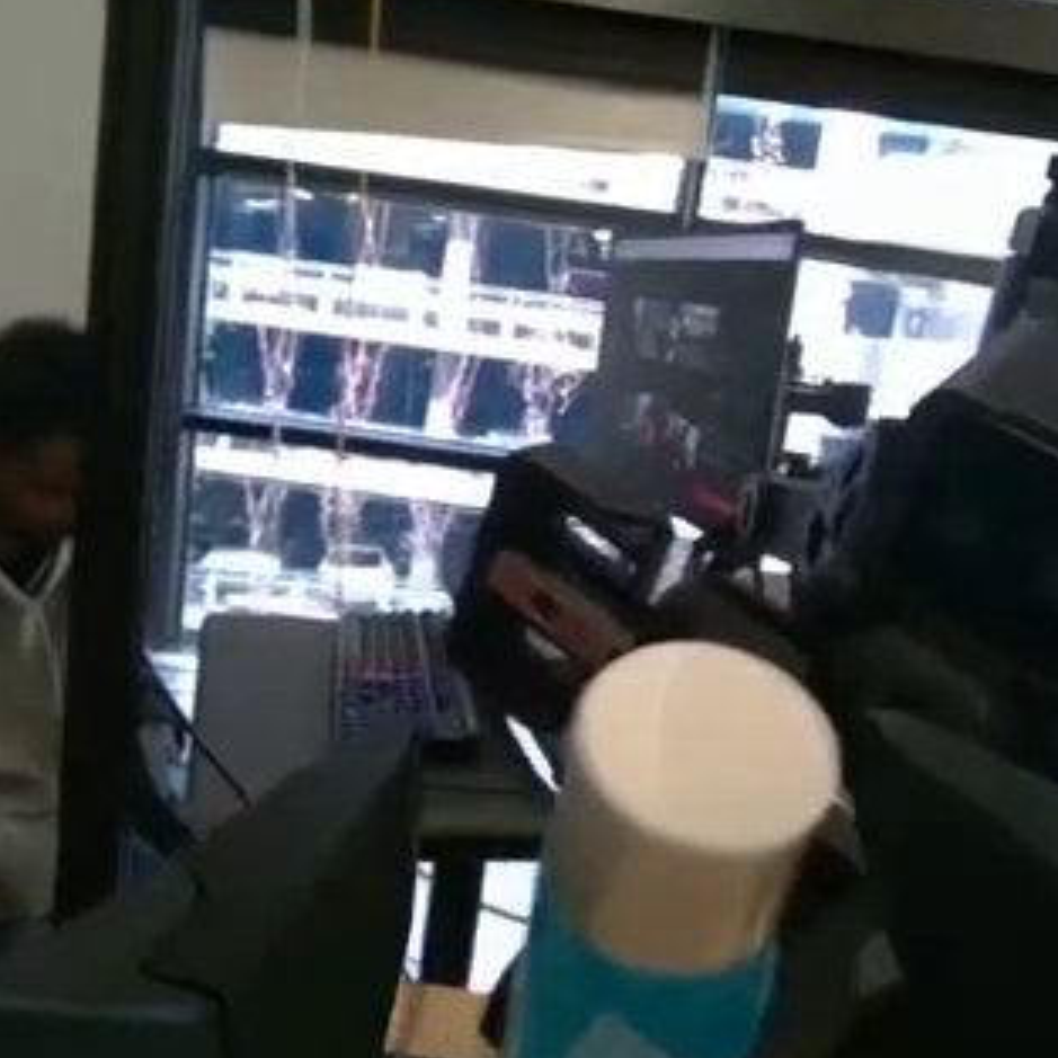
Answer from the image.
- how wide the white cap at pixel (701, 789) is?
- 1.9 cm.
- Can you estimate how long the white cap at pixel (701, 789) is?
- 2.7 cm.
- depth of the white cap at pixel (701, 789)
- 8.4 cm.
